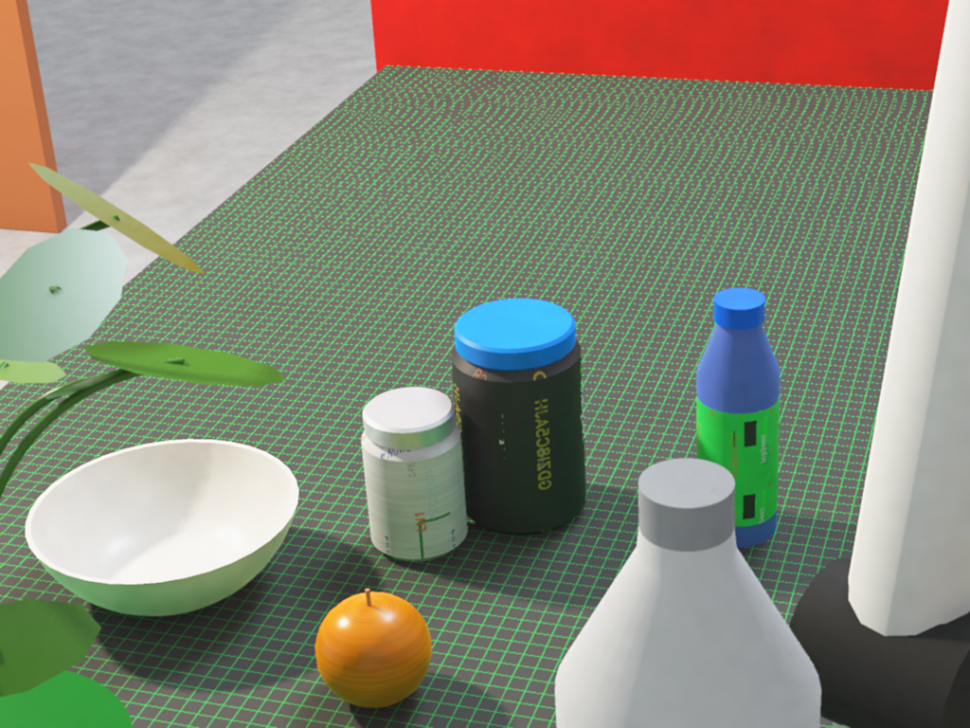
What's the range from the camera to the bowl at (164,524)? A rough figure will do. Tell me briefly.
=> Maybe 1103mm.
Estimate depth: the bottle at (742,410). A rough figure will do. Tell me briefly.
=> 1018mm, roughly.
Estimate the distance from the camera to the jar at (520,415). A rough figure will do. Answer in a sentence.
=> The camera is 1041mm from the jar at (520,415).
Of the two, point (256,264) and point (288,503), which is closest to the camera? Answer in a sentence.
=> It looks like point (288,503) is nearer.
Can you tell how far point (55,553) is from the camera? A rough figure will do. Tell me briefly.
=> Looks like 1045mm.
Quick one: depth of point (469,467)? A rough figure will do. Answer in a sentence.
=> The camera is 1077mm from point (469,467).
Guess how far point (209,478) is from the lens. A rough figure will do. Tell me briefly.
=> 1111mm, roughly.
